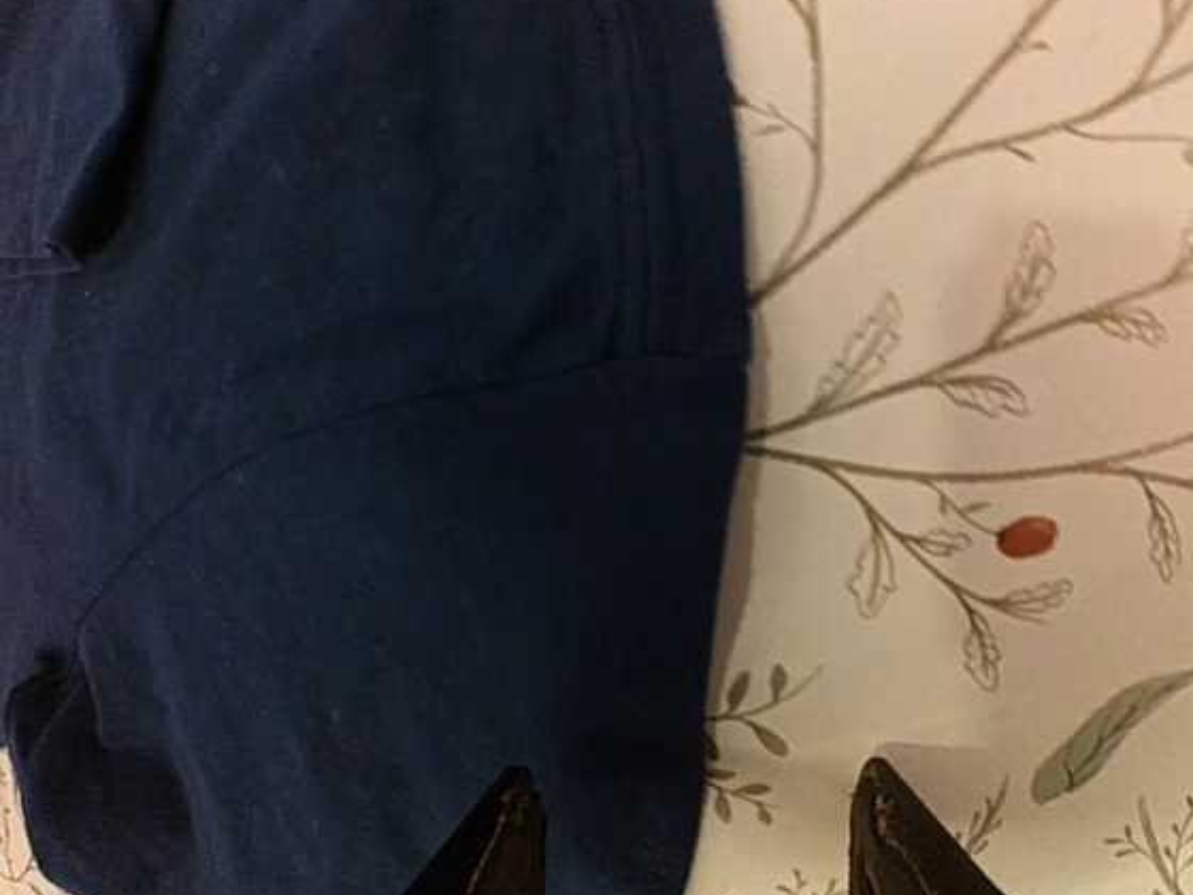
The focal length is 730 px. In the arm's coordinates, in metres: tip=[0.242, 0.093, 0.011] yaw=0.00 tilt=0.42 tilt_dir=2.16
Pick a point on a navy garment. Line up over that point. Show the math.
Navy garment: at (376, 312)
Where the gripper would land: (703, 776)
Gap right in the image ≈ -0.046 m
Gap up in the image ≈ 0.069 m
Image right, in the arm's axes = (cos(yaw), sin(yaw)) = (cos(0.00), sin(0.00)) = (1.000, 0.000)
Image up, in the arm's axes = (-sin(yaw), cos(yaw)) = (0.000, 1.000)
Move = gap right × image right + gap up × image up = -0.046 × (1.000, 0.000) + 0.069 × (0.000, 1.000) = (-0.046, 0.069) m
Target = tip + move = (0.242, 0.093) + (-0.046, 0.069) = (0.196, 0.162) m
Distance to move = √((-0.046)² + 0.069²) = 0.083 m
Lined up to begin with (within 0.02 m)? 0.083 ≥ 0.02, so no
